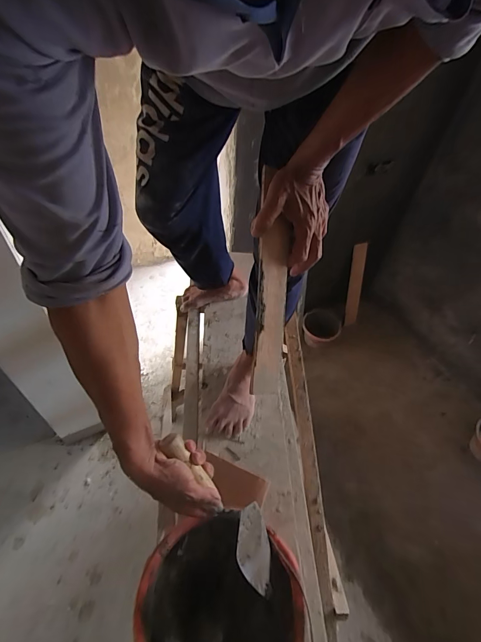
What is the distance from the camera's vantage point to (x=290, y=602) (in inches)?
20.45

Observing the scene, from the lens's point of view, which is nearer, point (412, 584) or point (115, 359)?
point (115, 359)

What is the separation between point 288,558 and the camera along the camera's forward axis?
1.751ft

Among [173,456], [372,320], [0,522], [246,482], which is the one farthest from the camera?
[372,320]

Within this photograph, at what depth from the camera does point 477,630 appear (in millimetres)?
1351

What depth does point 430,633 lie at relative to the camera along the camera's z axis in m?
1.353

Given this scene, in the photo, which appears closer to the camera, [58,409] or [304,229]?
[304,229]

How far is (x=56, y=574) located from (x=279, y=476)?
3.844ft

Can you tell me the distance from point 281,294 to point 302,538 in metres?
0.523

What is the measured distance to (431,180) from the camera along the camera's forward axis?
71.18 inches

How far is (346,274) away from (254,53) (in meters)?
2.020

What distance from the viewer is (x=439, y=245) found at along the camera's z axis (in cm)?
208.7

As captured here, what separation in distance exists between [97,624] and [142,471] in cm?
131.2

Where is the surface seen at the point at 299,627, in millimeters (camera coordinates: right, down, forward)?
(82, 429, 477)

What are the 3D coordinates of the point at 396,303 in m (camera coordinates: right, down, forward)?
(1.066, -0.117, 2.320)

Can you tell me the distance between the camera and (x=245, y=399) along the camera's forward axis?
33.21 inches

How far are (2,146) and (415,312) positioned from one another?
94.38 inches

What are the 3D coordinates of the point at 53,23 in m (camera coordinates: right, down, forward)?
(-0.099, -0.157, 0.180)

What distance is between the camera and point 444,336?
6.740 feet

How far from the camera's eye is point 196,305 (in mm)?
1081

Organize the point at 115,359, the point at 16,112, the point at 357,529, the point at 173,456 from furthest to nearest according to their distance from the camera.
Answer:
the point at 357,529
the point at 173,456
the point at 115,359
the point at 16,112

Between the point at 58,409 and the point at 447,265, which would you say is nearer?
the point at 58,409

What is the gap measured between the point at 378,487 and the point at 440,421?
54.7 centimetres
